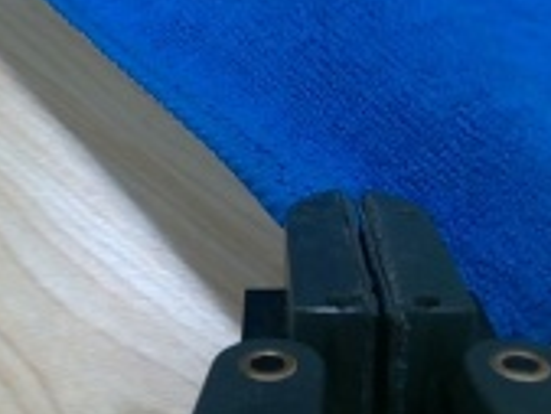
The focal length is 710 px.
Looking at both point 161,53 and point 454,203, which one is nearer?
point 454,203

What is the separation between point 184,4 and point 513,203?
0.292ft

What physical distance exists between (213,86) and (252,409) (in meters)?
0.101

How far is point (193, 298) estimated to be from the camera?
0.150m

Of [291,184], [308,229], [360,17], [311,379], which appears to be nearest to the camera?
[311,379]

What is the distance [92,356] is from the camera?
144mm

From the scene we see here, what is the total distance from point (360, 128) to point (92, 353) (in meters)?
0.071

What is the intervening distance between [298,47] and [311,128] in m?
0.024

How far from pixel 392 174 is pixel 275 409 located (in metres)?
0.084

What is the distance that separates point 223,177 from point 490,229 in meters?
0.064

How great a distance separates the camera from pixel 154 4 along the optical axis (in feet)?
0.559

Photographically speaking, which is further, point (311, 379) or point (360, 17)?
point (360, 17)

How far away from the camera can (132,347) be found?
145mm

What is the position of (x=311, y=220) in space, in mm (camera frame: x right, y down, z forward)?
(5, 2, 96)

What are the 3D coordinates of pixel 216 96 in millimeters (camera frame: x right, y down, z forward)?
(-12, -24, 152)

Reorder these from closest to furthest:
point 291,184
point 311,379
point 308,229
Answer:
point 311,379, point 308,229, point 291,184

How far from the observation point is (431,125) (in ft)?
0.476

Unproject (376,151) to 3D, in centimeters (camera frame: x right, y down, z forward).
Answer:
(2.1, -1.1, 14.3)

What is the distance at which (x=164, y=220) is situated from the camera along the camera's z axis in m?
0.161

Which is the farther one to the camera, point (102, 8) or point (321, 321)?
point (102, 8)

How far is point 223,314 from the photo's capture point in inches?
5.82

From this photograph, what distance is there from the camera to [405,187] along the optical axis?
0.139 meters

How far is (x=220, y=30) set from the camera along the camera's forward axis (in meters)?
0.163
